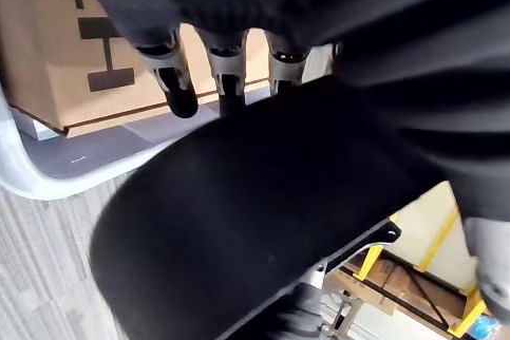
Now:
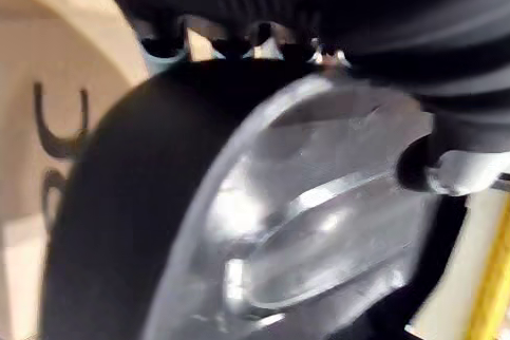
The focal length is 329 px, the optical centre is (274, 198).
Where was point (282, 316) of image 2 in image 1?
hidden
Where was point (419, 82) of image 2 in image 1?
on the gripper
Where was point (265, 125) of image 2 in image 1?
moved
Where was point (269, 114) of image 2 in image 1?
moved
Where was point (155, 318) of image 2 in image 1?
moved
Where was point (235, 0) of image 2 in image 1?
on the gripper
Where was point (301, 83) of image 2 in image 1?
moved
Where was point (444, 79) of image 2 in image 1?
on the gripper
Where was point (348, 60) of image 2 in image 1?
on the gripper
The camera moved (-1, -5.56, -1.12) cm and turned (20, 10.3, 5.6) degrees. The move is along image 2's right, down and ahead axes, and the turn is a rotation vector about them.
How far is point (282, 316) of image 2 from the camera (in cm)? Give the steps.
Match in image 1: hidden, so can't triangulate
Estimated depth ~ 18.3 cm
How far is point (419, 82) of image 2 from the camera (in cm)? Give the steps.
Match in image 1: it moves with the camera, so can't triangulate
Estimated depth ~ 6.7 cm
